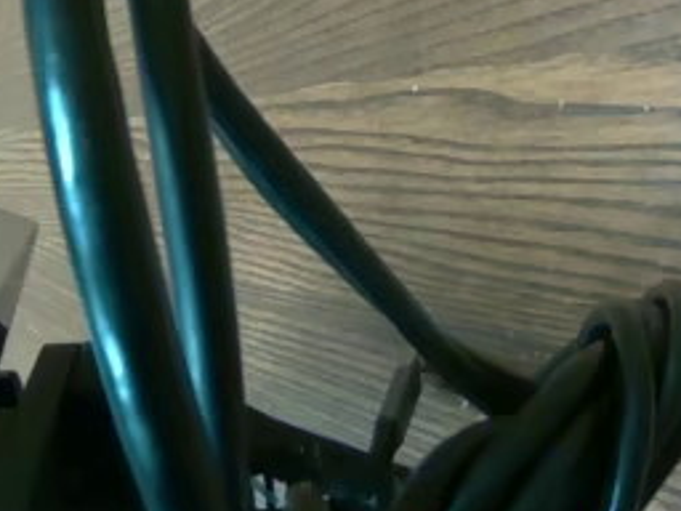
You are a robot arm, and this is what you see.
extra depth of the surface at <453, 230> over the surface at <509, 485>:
10.7 cm.
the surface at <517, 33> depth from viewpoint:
23.6 cm.
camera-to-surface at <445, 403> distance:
25.0 cm.
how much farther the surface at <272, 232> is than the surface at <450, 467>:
17.3 cm.
